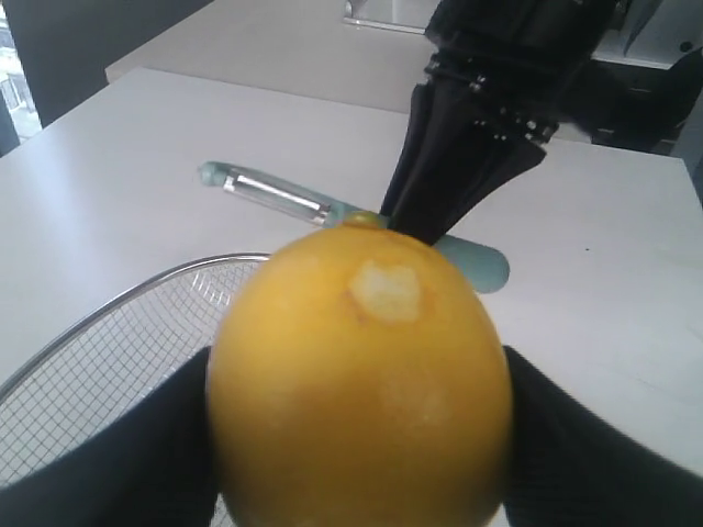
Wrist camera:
Between the surface at 45,209 and the surface at 66,97, which is at greater depth? Answer: The surface at 66,97 is the more distant one.
Need the farther of the surface at 430,339 and the surface at 125,221 from the camera. Answer: The surface at 125,221.
Where along the depth axis is the surface at 260,146, counting from the camera? Answer: Roughly 673 millimetres.
